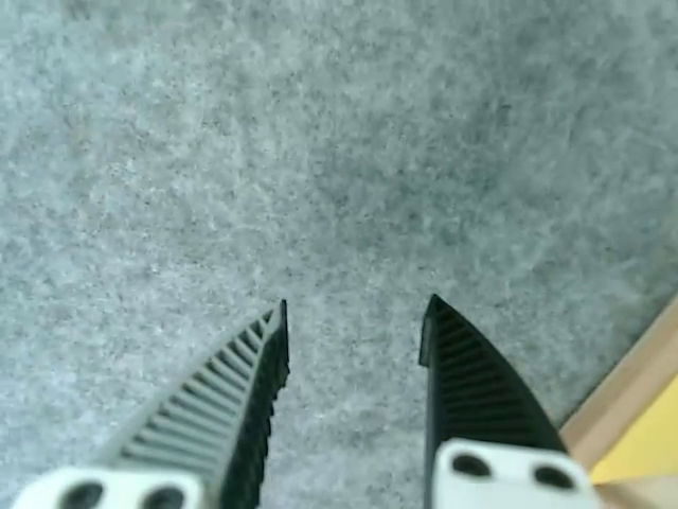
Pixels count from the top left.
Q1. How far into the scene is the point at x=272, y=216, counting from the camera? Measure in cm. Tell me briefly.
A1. The z-distance from the camera to the point at x=272, y=216 is 14.5 centimeters.

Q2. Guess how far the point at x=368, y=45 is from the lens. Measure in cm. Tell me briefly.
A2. Measured from the camera, the point at x=368, y=45 is 13.1 centimeters away.

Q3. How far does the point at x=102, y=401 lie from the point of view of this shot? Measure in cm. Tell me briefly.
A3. The point at x=102, y=401 appears at a camera distance of 16.6 centimeters.

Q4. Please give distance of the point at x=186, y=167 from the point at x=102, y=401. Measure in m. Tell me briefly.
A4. The straight-line distance between the point at x=186, y=167 and the point at x=102, y=401 is 0.088 meters.

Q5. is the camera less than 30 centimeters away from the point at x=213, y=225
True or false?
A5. True.

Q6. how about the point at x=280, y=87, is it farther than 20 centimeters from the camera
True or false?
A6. False.

